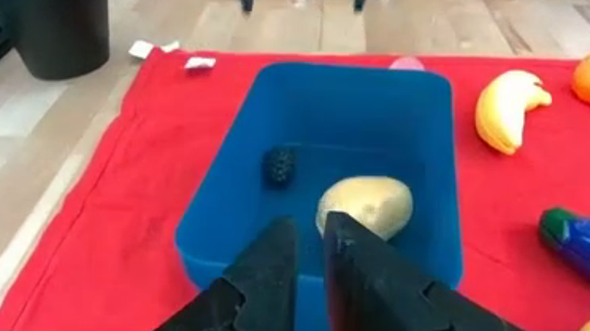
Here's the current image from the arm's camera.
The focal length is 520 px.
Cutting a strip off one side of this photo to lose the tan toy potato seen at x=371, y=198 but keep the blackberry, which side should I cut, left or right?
Right.
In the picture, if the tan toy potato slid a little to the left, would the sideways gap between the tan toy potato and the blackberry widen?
No.
